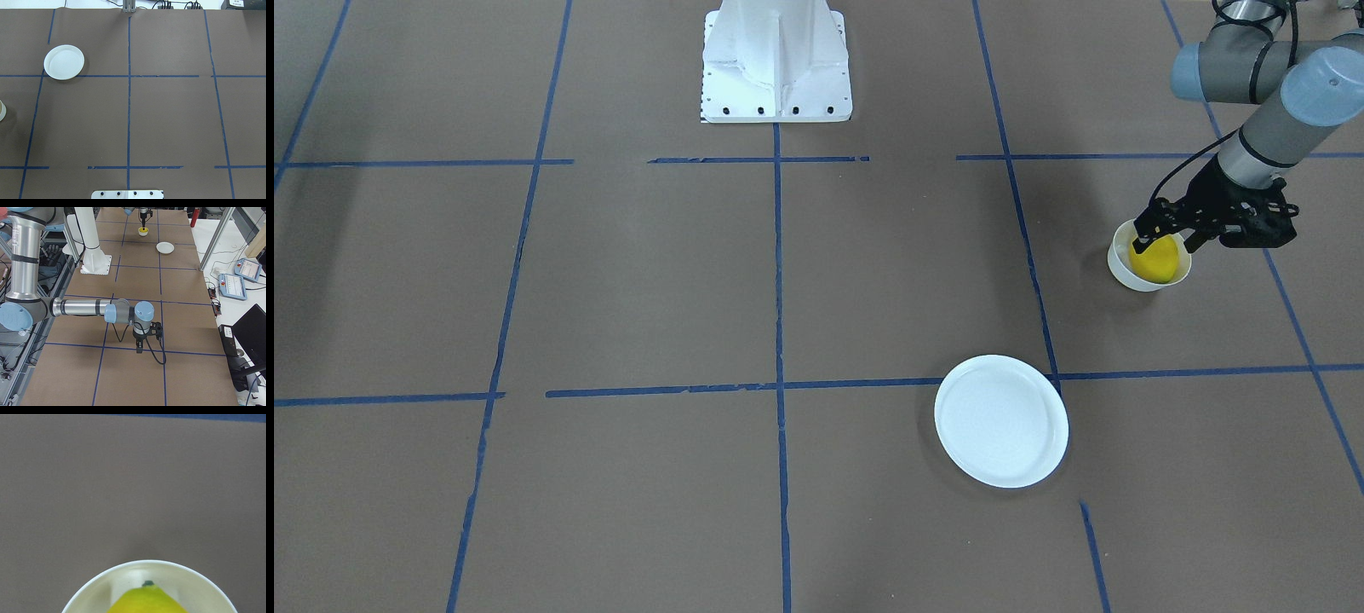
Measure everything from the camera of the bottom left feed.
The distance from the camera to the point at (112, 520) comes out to twenty-one centimetres.
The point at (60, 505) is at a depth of twenty centimetres.
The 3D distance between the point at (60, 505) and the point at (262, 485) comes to sixteen centimetres.
